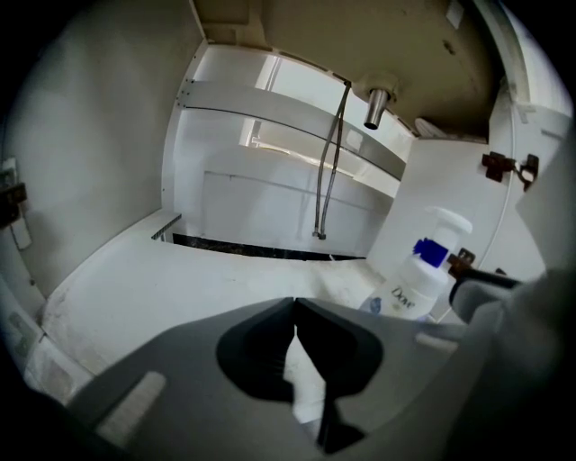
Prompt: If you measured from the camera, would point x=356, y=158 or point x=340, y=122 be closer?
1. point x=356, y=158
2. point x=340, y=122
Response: 2

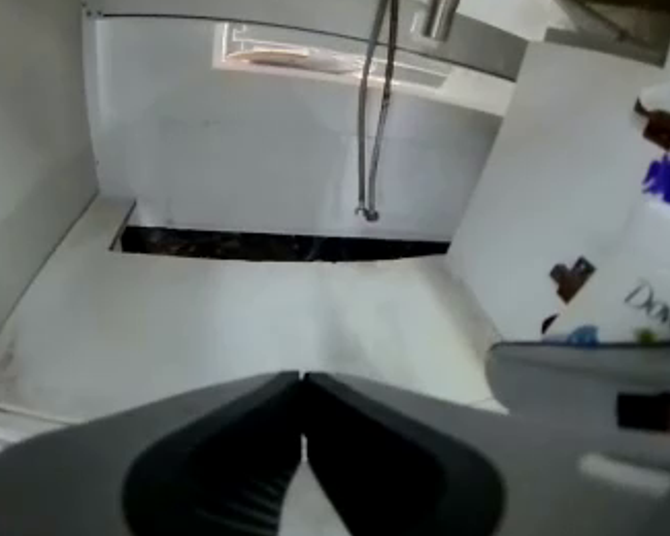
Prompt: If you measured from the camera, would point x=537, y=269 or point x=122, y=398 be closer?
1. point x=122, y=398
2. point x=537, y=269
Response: 1

